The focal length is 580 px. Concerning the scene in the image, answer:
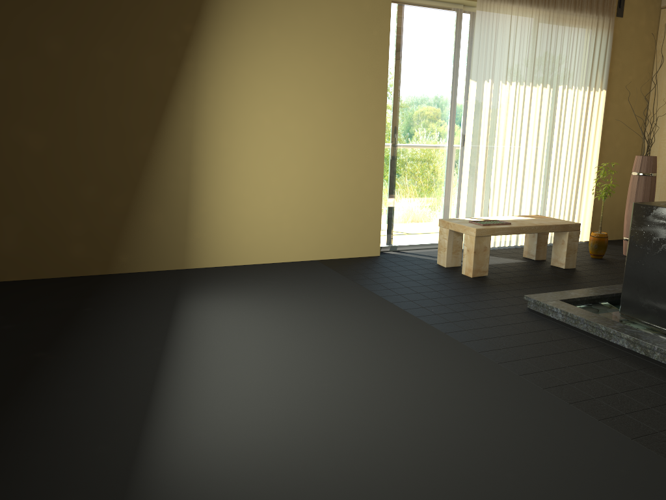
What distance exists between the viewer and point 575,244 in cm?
501

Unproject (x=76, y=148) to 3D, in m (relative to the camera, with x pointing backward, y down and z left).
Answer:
(-4.15, -0.66, 1.84)

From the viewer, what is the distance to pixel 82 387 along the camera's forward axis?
251 centimetres

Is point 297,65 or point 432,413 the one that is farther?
point 297,65

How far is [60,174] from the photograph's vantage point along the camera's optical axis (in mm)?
4139

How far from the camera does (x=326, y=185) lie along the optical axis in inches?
197

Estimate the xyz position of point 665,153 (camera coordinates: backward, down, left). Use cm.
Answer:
(-621, -94, -358)

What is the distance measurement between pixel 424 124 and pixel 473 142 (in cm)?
50

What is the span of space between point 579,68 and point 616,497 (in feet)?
16.4

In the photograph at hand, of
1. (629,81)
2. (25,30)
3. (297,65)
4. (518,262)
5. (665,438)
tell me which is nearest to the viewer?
(665,438)

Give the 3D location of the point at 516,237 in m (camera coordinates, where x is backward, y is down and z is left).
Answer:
(-5.92, -0.04, -1.89)

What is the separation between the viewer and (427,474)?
195 cm

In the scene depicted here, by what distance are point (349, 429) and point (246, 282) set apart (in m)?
2.21

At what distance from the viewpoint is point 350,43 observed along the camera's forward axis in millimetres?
4838

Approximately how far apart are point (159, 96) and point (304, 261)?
1.79 m

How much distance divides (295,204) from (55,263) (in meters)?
1.91

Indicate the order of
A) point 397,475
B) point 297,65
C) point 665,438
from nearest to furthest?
1. point 397,475
2. point 665,438
3. point 297,65

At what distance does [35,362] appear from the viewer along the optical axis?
9.03ft

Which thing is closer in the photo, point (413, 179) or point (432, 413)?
point (432, 413)

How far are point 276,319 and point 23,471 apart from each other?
1744 millimetres

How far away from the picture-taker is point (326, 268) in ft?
15.7

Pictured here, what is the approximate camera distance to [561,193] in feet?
19.9

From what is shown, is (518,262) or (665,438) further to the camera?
(518,262)
